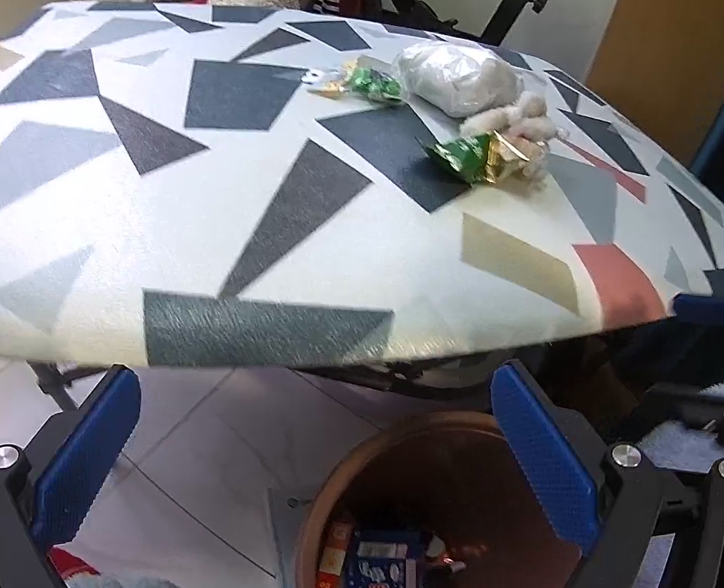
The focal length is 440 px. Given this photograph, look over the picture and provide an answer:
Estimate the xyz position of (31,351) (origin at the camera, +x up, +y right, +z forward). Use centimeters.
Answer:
(-3.1, -14.7, 15.4)

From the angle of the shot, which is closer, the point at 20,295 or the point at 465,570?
the point at 20,295

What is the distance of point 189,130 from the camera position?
276 mm

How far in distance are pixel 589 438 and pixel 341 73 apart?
39.2 centimetres

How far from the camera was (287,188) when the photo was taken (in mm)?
256

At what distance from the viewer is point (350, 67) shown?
1.271 feet

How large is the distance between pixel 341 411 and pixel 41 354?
0.584 m

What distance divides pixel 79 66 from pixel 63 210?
0.751 feet

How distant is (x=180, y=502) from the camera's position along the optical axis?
0.541 m

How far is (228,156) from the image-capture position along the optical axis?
265 mm

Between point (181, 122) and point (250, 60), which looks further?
point (250, 60)

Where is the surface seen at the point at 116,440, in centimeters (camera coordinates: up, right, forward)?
(-3.9, -5.9, 9.2)

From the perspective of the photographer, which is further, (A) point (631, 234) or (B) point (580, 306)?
(A) point (631, 234)

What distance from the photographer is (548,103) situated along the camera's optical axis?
510 mm

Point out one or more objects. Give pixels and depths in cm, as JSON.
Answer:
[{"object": "patterned desk", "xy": [176, 224], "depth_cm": 21.5}]

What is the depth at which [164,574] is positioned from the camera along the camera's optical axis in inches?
18.33

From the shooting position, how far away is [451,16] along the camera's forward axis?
1239 mm

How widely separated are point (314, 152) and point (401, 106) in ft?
0.445
